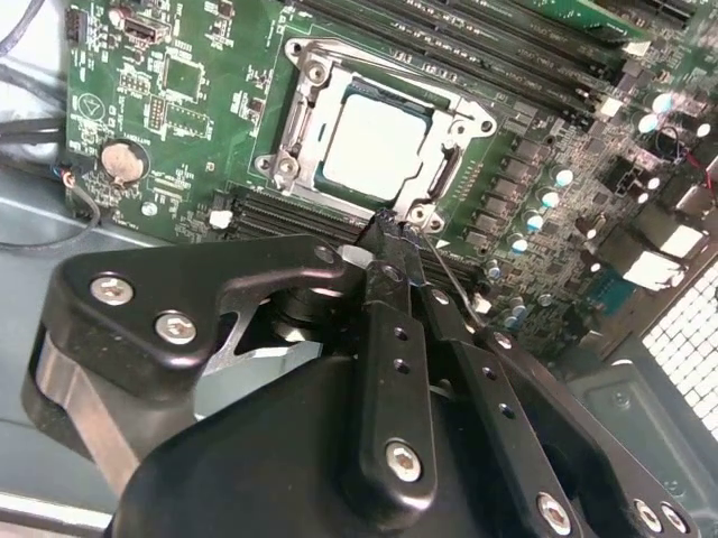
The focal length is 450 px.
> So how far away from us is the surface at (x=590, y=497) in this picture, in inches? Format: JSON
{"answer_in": 3.3}
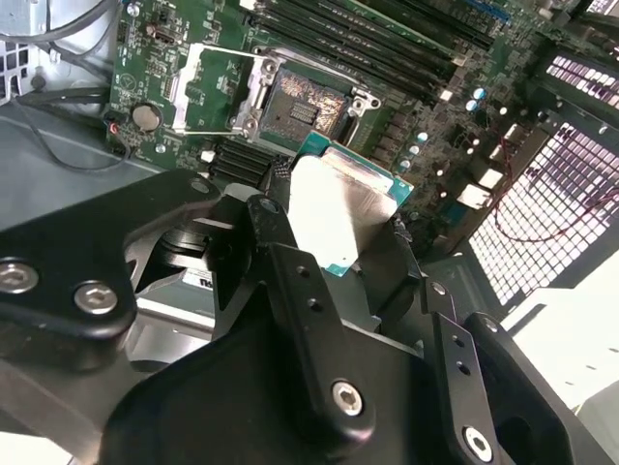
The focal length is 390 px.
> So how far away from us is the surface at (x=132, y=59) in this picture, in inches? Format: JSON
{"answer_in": 11.0}
